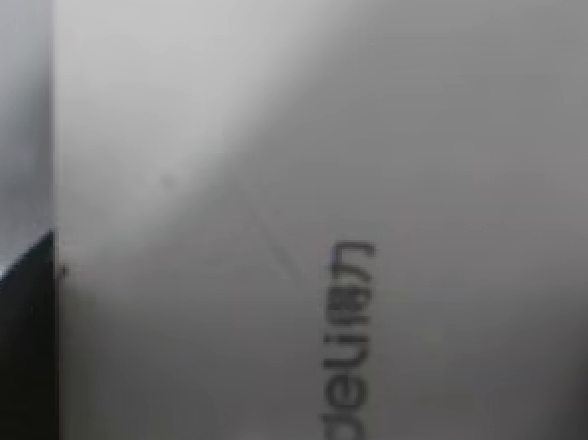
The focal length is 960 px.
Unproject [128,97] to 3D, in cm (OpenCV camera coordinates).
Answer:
(-1.8, -1.3, 10.3)

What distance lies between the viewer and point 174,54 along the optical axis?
0.335 ft

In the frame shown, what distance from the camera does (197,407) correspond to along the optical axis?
4.31 inches

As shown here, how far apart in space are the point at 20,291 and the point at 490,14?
56 millimetres

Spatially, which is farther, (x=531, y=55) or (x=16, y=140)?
(x=16, y=140)

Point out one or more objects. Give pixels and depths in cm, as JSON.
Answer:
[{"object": "eraser", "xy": [349, 103], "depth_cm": 10.2}]

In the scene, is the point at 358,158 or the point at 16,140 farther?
the point at 16,140

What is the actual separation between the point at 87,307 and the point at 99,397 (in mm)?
11

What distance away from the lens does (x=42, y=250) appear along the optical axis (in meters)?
0.11

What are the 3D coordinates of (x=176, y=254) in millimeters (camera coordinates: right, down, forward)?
(-13, 4, 106)

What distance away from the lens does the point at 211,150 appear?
10.4 centimetres

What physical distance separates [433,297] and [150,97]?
0.122 feet

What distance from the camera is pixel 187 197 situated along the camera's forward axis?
0.10m

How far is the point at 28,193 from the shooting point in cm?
14.0

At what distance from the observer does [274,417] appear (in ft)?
0.36

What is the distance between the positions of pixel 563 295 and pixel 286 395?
0.03m

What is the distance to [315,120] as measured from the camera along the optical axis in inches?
4.03
